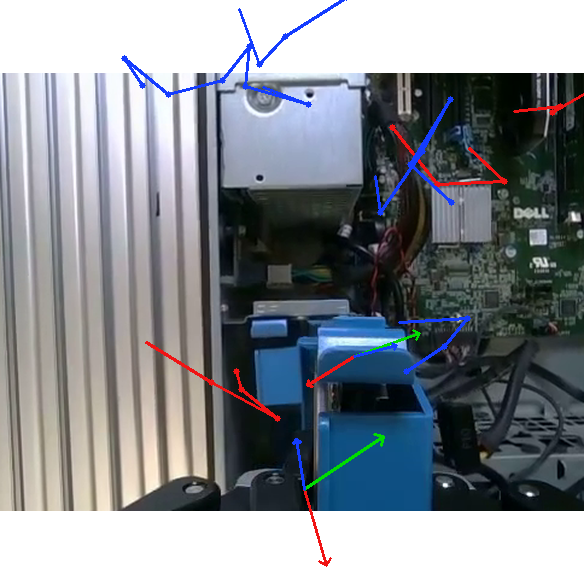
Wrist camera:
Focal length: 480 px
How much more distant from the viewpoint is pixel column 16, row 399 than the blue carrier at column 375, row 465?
10.6in

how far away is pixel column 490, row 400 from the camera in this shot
13.7in

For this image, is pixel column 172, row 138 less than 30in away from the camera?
yep

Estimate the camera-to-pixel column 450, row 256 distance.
13.9in

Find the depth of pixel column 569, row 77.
13.2in

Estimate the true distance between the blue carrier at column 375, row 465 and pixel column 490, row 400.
11.1in

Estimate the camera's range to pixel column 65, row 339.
14.5in

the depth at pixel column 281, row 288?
10.6in

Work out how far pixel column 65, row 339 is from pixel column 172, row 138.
6.9in

